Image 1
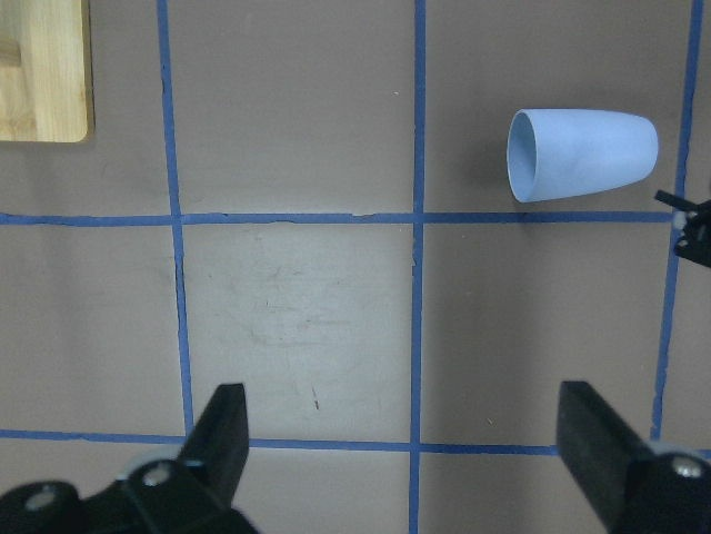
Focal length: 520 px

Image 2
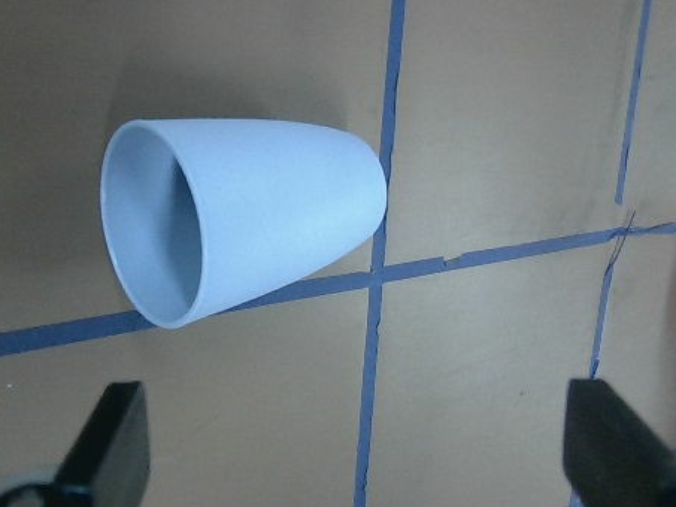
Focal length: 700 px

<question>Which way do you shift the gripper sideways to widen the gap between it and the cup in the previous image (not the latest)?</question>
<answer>left</answer>
